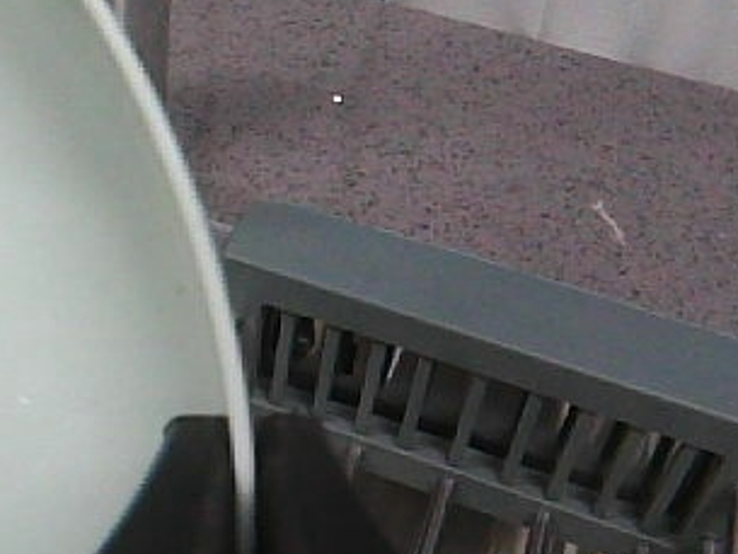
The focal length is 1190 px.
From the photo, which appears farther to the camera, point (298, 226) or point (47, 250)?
point (298, 226)

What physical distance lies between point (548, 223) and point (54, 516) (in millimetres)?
321

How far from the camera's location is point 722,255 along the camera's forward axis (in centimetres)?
43.8

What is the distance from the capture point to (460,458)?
0.42m

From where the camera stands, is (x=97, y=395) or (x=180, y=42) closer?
(x=97, y=395)

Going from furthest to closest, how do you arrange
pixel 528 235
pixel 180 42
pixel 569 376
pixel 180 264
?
pixel 180 42 > pixel 528 235 > pixel 569 376 > pixel 180 264

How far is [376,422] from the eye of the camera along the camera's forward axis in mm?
427

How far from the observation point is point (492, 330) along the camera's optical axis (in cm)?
39.3

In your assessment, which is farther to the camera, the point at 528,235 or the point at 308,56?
the point at 308,56

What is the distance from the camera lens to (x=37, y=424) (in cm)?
13.6

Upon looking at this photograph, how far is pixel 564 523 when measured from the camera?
43.5cm

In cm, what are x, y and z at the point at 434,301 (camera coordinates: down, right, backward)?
(0.8, 2.1, -40.0)

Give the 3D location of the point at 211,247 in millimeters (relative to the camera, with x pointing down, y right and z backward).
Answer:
(-3, -15, -111)

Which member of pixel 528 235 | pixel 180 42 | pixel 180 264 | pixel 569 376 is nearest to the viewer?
pixel 180 264

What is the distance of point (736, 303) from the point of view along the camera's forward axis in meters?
0.42

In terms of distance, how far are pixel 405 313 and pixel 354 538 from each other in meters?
0.30

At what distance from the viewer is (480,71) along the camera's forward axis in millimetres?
503

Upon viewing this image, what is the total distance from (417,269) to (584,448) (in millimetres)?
82

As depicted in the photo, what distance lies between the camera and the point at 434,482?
42.9 centimetres

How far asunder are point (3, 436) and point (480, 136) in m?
0.35

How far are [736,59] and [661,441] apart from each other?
0.610 feet

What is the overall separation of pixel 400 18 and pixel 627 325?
0.19 metres

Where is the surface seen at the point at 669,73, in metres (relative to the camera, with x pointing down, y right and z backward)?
(-0.087, 0.127, -0.521)
